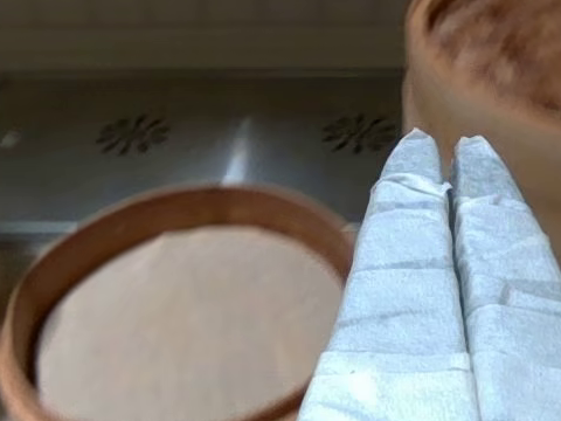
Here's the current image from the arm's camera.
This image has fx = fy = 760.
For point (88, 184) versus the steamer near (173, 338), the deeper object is point (88, 184).
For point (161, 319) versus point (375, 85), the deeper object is point (375, 85).
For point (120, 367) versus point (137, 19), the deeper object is point (137, 19).
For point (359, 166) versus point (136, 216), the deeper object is point (359, 166).
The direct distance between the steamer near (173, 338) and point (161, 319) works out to 2.2 cm.
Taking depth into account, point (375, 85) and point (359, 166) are 15.2 cm apart.
